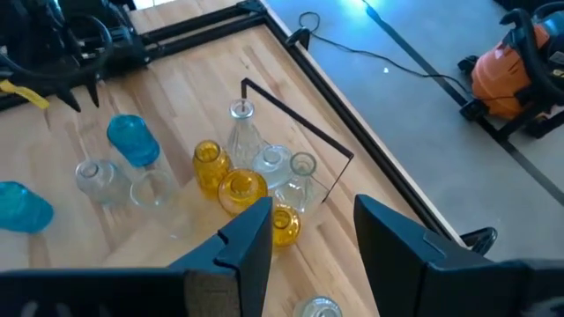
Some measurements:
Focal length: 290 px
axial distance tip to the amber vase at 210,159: 27.8 cm.
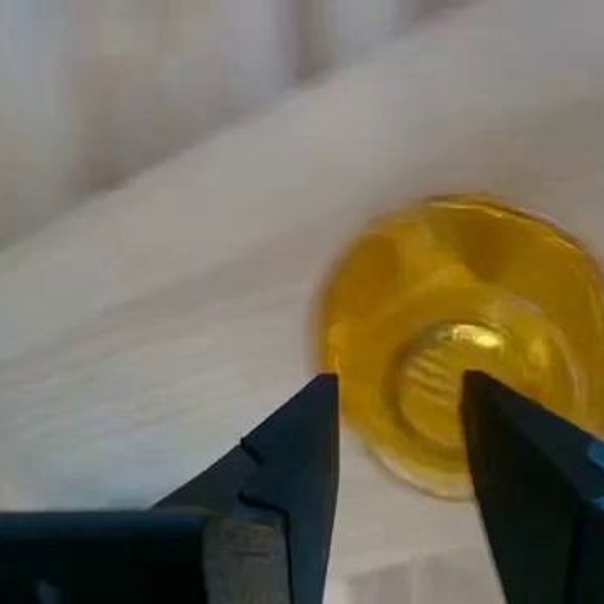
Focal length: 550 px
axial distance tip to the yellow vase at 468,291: 8.2 cm.
